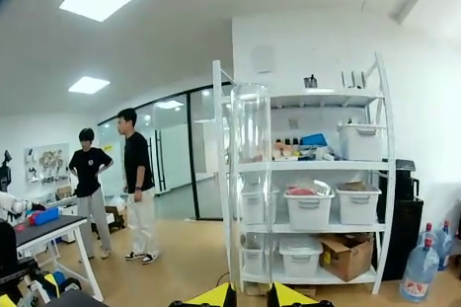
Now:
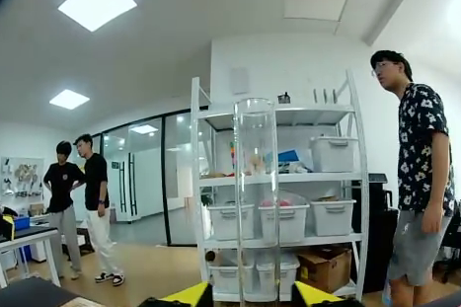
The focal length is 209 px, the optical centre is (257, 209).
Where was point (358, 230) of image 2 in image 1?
[382, 220]
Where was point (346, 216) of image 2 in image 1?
[371, 207]
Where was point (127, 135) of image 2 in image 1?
[152, 112]
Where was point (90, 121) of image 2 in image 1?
[112, 103]
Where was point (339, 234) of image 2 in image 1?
[362, 223]
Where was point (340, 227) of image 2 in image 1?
[363, 217]
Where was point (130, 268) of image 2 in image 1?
[160, 245]
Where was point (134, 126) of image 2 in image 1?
[159, 103]
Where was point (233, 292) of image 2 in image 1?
[257, 274]
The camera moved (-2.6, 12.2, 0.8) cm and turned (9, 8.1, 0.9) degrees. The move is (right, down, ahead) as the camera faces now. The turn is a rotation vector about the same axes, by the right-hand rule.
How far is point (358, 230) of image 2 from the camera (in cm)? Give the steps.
Match in image 1: (382, 220)
Lens distortion: too large to triangulate
Estimated depth ≈ 143.2 cm
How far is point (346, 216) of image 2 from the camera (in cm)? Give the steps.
Match in image 1: (371, 207)
Lens distortion: too large to triangulate
Estimated depth ≈ 126.8 cm
